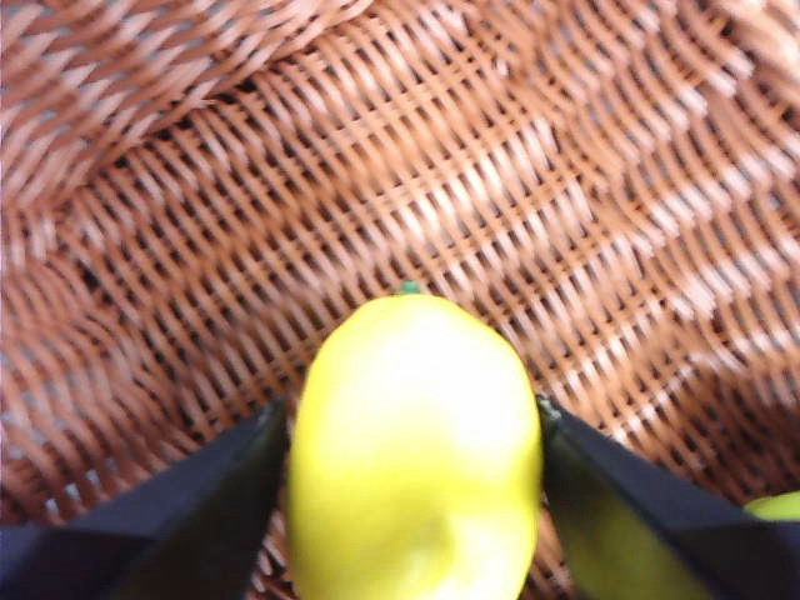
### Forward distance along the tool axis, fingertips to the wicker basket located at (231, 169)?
5 cm

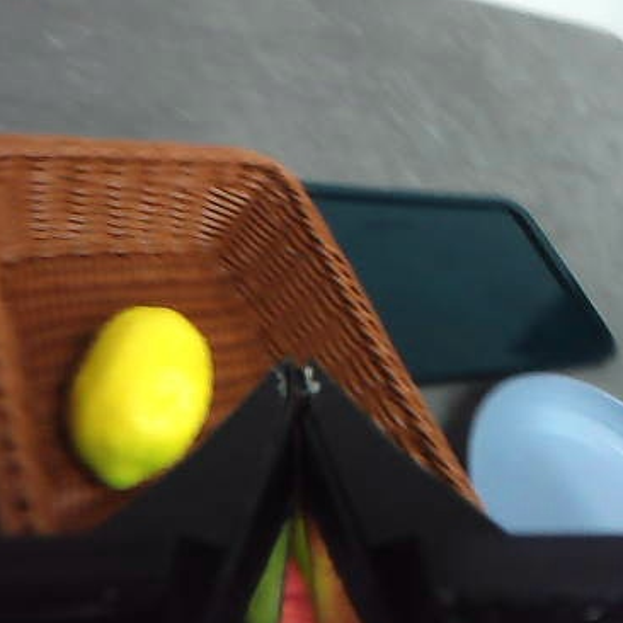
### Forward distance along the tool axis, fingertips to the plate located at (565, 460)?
28 cm

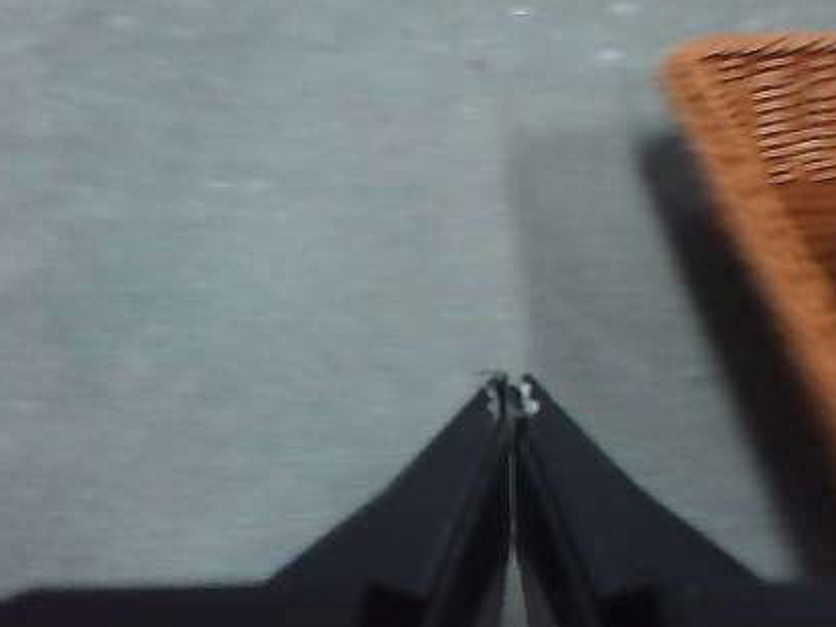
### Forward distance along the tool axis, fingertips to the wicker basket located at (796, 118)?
26 cm

